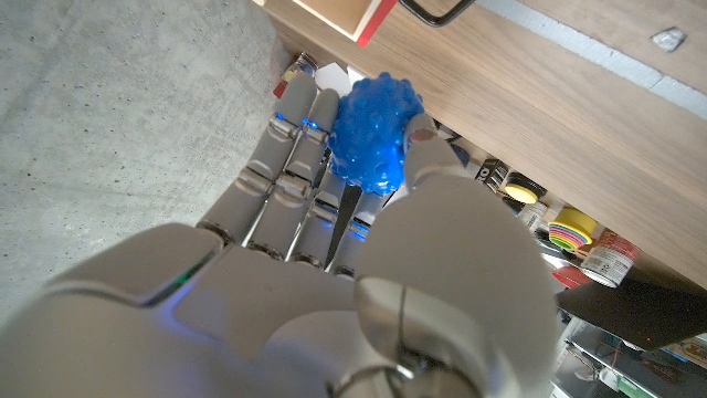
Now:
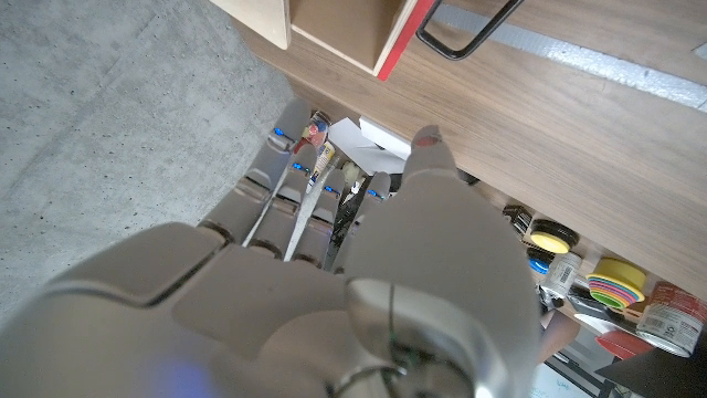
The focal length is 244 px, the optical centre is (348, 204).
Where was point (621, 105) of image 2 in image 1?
[587, 80]
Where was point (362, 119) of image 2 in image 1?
[350, 69]
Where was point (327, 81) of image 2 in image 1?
[312, 25]
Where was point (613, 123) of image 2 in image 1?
[580, 95]
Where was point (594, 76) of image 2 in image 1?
[567, 51]
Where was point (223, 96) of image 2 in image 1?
[199, 37]
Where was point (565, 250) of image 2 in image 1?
[533, 200]
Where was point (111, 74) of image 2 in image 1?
[70, 15]
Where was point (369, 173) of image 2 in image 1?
hidden
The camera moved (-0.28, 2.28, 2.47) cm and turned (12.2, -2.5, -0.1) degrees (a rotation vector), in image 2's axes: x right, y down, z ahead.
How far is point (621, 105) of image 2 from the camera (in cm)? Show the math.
In image 1: (587, 80)
Lens distortion: small, but non-square pixels can throw off triangulation
Depth by eye ~ 21.8 cm
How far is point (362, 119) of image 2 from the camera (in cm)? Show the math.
In image 1: (350, 69)
Lens distortion: small, but non-square pixels can throw off triangulation
Depth by eye ~ 55.6 cm
